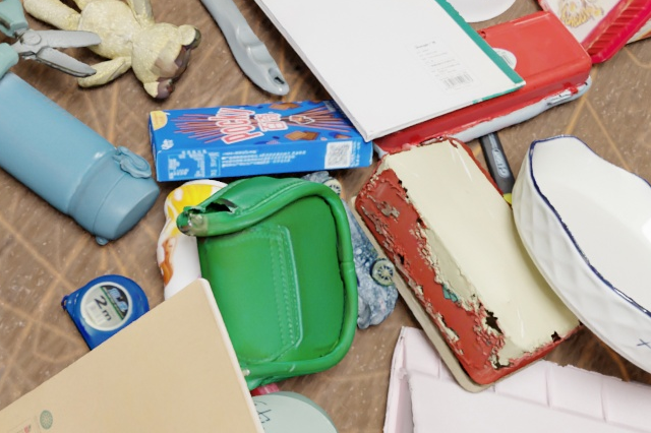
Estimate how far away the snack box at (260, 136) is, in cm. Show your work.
Opposite edges: (152, 158), (371, 143)
True span ~ 16.5 cm
Span in pixels = sqrt((371 - 152)**2 + (158 - 143)**2) = 220 px
Focal length ~ 930 px
Distance from the camera = focal length * true span / span in pixels = 930 * 16.5 / 220 = 69.8 cm
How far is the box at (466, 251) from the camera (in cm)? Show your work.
Opposite edges: (395, 154), (524, 367)
True span ~ 17.5 cm
Span in pixels = sqrt((524 - 395)**2 + (367 - 154)**2) = 249 px
Distance from the camera = focal length * true span / span in pixels = 930 * 17.5 / 249 = 65.4 cm
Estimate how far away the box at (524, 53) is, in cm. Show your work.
Opposite edges: (373, 141), (591, 59)
True span ~ 18.9 cm
Span in pixels = sqrt((591 - 373)**2 + (141 - 59)**2) = 233 px
Distance from the camera = focal length * true span / span in pixels = 930 * 18.9 / 233 = 75.4 cm
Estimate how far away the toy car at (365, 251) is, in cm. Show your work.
Opposite edges: (325, 171), (380, 324)
True span ~ 11.8 cm
Span in pixels = sqrt((380 - 325)**2 + (324 - 171)**2) = 163 px
Distance from the camera = focal length * true span / span in pixels = 930 * 11.8 / 163 = 67.3 cm
